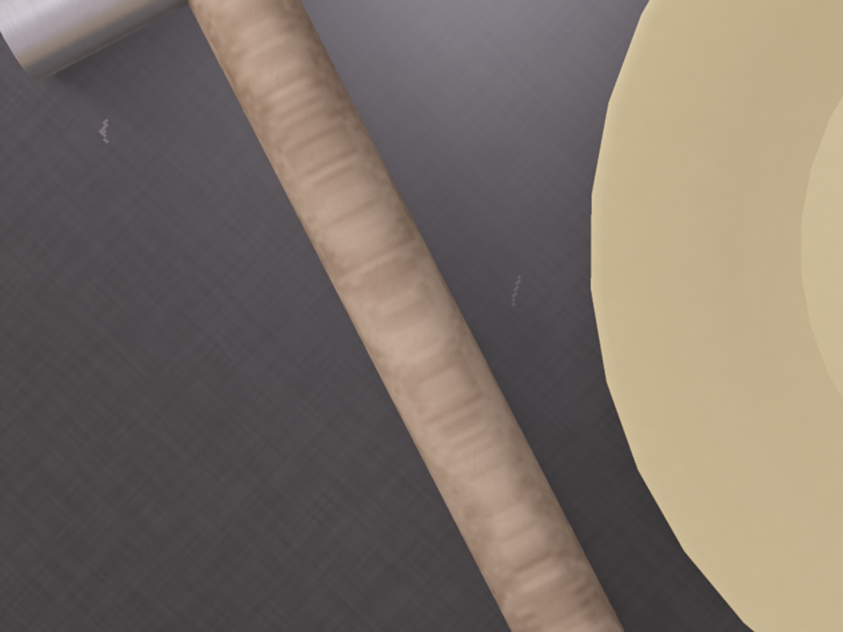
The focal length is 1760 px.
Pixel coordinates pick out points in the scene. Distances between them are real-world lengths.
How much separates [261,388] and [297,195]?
53 mm

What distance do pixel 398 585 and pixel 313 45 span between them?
0.138m

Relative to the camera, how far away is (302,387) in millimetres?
448

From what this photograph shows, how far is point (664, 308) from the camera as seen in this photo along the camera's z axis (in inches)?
16.96

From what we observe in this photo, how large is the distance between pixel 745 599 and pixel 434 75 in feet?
0.498

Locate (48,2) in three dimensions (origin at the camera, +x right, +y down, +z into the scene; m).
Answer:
(-0.089, -0.075, 0.420)

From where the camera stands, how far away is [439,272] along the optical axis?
0.434m

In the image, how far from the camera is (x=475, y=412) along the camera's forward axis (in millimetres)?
424

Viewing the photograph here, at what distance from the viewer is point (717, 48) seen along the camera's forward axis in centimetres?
43.1

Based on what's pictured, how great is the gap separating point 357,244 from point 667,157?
7.9 cm

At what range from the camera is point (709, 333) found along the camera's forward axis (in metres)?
0.435

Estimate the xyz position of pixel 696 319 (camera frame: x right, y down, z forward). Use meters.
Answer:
(0.068, 0.001, 0.434)

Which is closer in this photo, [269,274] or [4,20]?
[4,20]

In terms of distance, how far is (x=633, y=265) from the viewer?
0.428 m

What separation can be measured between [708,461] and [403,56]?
0.127 metres

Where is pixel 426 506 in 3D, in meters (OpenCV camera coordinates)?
(0.001, 0.049, 0.449)

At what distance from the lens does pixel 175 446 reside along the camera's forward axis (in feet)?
1.472

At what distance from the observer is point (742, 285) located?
1.440 feet
